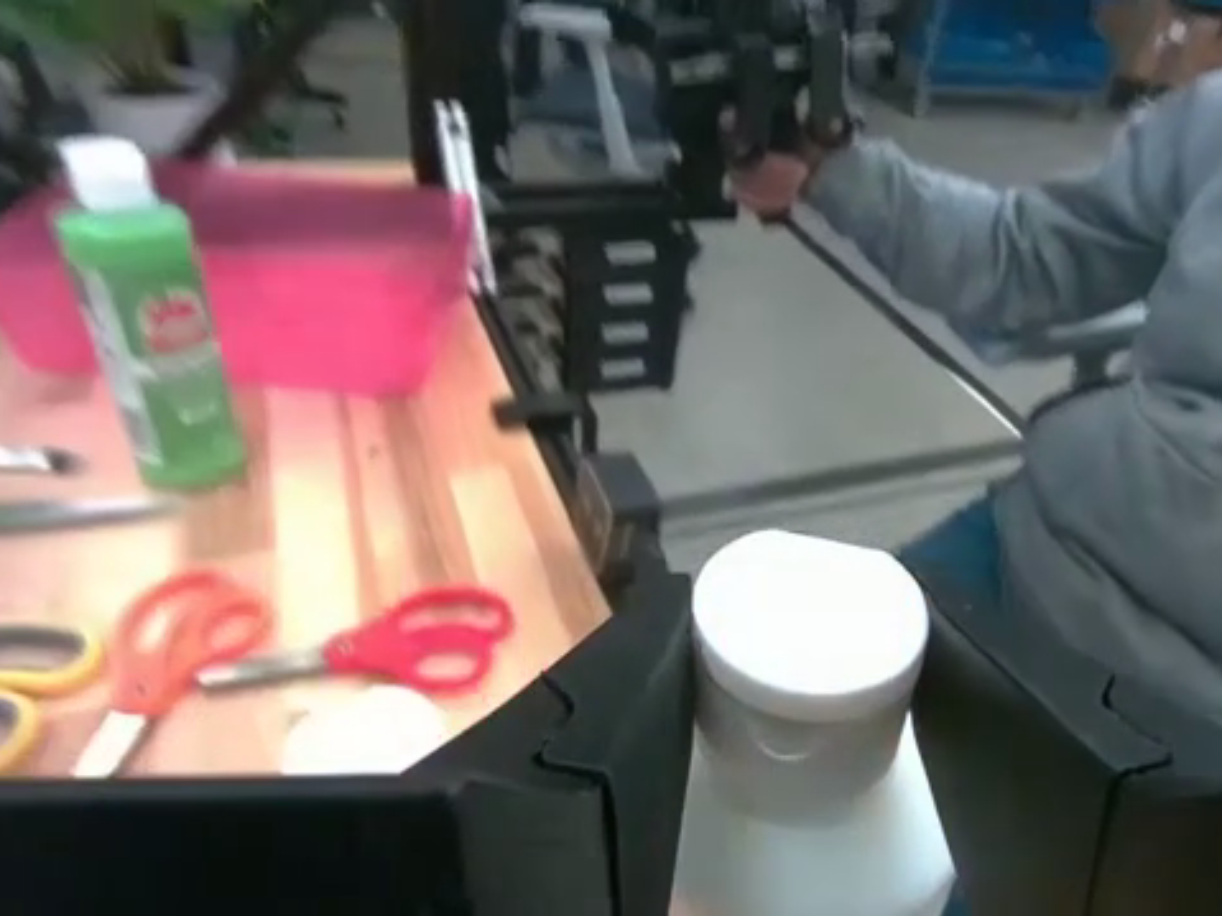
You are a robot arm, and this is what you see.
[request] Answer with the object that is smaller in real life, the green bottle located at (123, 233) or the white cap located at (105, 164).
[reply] the white cap
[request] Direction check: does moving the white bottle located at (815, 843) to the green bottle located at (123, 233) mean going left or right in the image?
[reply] left
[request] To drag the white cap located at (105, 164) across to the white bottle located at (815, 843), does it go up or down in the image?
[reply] down
